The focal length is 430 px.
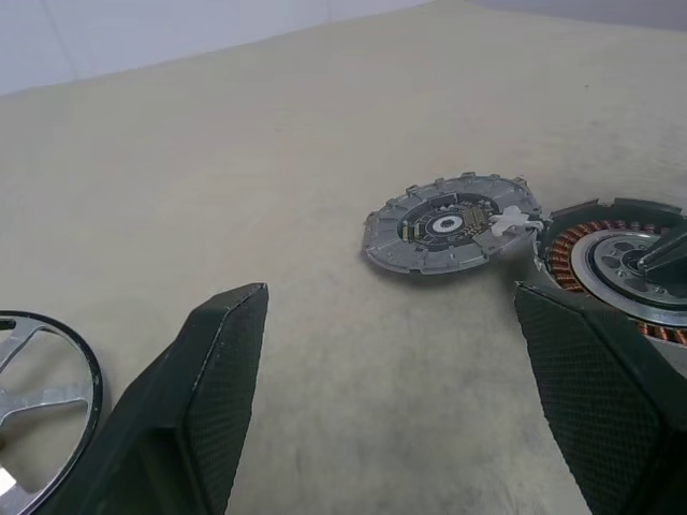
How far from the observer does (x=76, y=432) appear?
163 millimetres

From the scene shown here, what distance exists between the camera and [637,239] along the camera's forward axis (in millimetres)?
190

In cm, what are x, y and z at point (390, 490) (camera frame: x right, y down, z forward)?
(1.6, 7.8, 14.1)

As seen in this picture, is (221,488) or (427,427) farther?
(427,427)

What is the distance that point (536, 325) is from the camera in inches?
3.73

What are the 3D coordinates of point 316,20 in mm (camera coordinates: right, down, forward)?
(-43, -386, 682)

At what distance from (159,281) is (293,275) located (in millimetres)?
73

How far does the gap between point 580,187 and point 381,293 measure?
0.157m

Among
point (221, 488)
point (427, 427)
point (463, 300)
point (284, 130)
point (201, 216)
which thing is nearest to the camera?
point (221, 488)

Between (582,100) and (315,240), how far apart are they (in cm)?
29.2

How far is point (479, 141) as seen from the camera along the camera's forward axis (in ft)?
1.063

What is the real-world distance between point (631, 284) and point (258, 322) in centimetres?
15.6

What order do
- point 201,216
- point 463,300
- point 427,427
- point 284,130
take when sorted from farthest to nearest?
point 284,130, point 201,216, point 463,300, point 427,427

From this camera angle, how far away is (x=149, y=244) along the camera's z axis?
0.256m

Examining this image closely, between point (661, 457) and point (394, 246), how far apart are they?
16.8cm

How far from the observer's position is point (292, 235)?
0.826ft

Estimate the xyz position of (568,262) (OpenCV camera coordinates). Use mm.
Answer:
(100, 1, 186)

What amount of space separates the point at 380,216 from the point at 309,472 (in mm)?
145

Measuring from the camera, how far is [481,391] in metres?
0.167

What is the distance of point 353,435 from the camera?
15.6 centimetres

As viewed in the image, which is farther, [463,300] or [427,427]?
[463,300]

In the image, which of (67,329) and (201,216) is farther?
(201,216)

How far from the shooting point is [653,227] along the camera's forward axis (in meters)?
0.196
